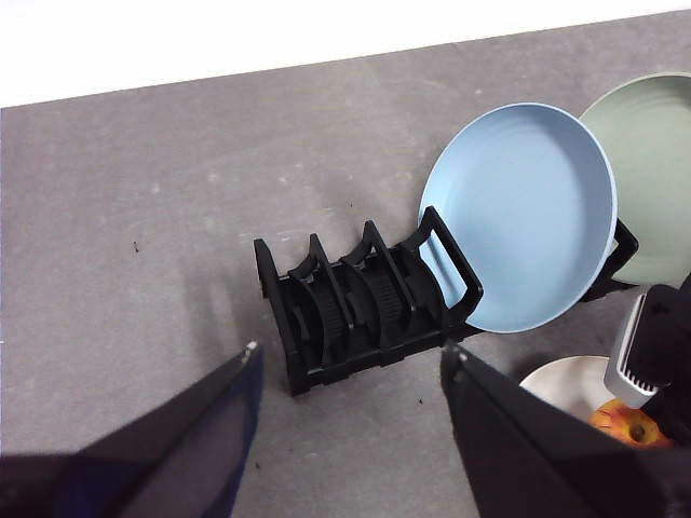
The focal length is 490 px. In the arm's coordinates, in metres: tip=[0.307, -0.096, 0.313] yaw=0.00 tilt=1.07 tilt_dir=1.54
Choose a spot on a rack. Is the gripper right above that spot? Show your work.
Rack: pixel (356, 303)
Spot straight below the gripper: below the picture
Gap right in the picture ≈ 0.016 m
Gap up in the picture ≈ 0.219 m
Picture right, in the arm's axes = (cos(yaw), sin(yaw)) = (cos(0.00), sin(0.00)) = (1.000, 0.000)
Picture up, in the arm's axes = (-sin(yaw), cos(yaw)) = (0.000, 1.000)
Move = gap right · picture right + gap up · picture up = 0.016 · (1.000, 0.000) + 0.219 · (0.000, 1.000) = (0.016, 0.219) m
New position = tip + move = (0.307, -0.096) + (0.016, 0.219) = (0.323, 0.123) m
Distance to move = √(0.016² + 0.219²) = 0.220 m
Lined up (within 0.02 m)? 0.220 ≥ 0.02, so no
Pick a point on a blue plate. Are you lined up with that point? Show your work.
Blue plate: pixel (517, 216)
Spot straight below the gripper: below the picture
Gap right in the picture ≈ 0.161 m
Gap up in the picture ≈ 0.266 m
Picture right, in the arm's axes = (cos(yaw), sin(yaw)) = (cos(0.00), sin(0.00)) = (1.000, 0.000)
Picture up, in the arm's axes = (-sin(yaw), cos(yaw)) = (0.000, 1.000)
Move = gap right · picture right + gap up · picture up = 0.161 · (1.000, 0.000) + 0.266 · (0.000, 1.000) = (0.161, 0.266) m
New position = tip + move = (0.307, -0.096) + (0.161, 0.266) = (0.468, 0.170) m
Distance to move = √(0.161² + 0.266²) = 0.311 m
Lined up (within 0.02 m)? 0.311 ≥ 0.02, so no
